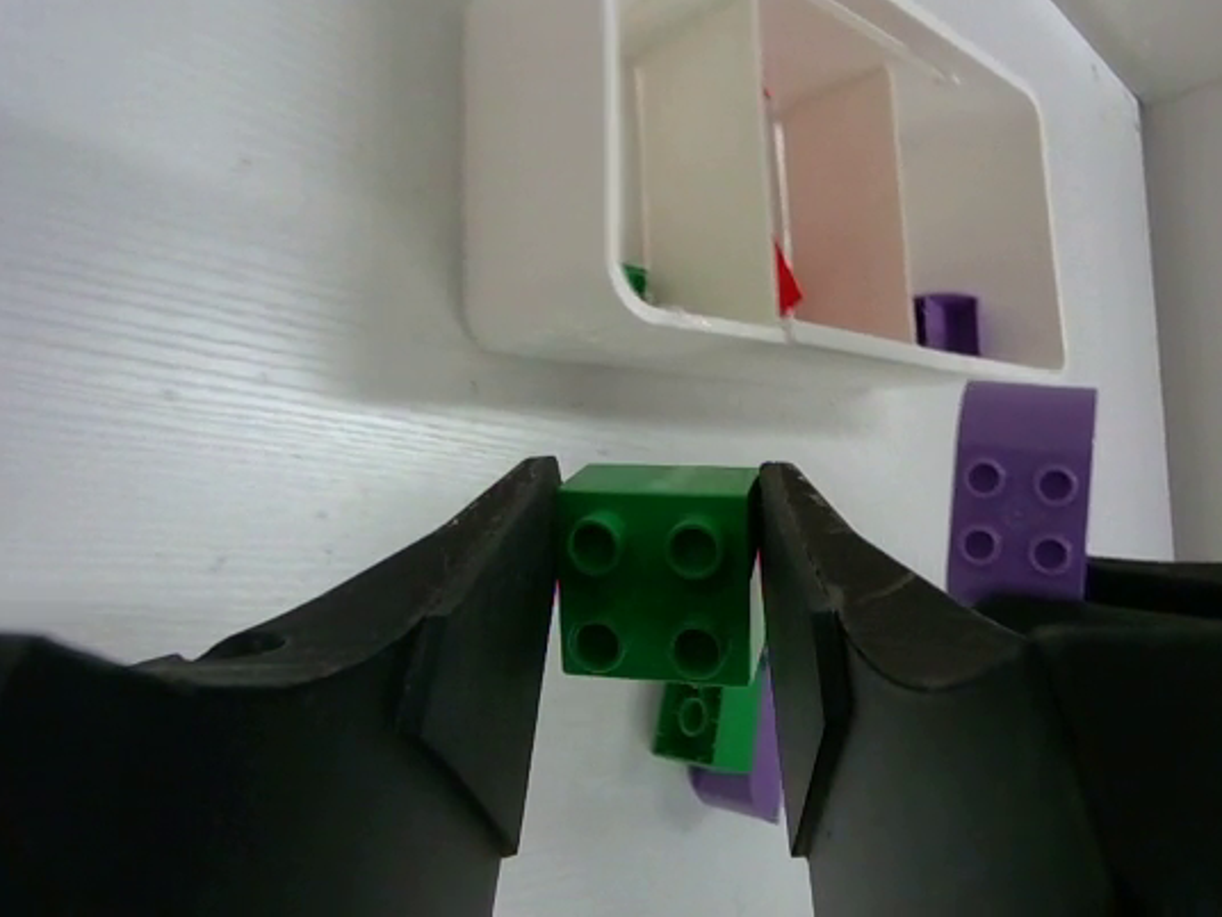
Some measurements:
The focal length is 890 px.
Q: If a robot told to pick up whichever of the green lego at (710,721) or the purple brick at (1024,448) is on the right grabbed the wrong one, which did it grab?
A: The green lego
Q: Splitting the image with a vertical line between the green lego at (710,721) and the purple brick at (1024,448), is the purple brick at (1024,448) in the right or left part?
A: Right
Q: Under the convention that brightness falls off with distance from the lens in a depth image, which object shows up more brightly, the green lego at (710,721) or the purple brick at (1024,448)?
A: The purple brick
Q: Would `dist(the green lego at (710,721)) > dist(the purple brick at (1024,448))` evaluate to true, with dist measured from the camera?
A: Yes
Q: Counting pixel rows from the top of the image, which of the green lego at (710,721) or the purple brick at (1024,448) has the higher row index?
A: The green lego
